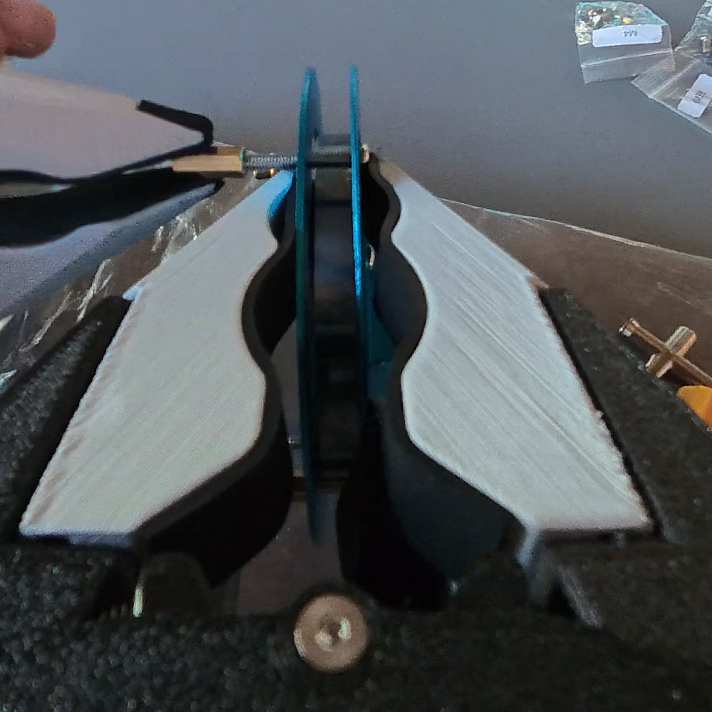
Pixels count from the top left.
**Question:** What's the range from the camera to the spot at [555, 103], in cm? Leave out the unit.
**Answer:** 27.2

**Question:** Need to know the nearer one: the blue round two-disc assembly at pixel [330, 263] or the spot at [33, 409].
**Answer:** spot at [33, 409]

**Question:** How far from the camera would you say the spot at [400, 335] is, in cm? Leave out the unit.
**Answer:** 10.6

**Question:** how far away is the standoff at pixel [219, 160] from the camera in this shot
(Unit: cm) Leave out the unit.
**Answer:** 12.6

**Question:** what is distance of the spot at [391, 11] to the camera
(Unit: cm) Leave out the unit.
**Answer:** 30.2

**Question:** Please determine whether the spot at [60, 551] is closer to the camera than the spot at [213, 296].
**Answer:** yes

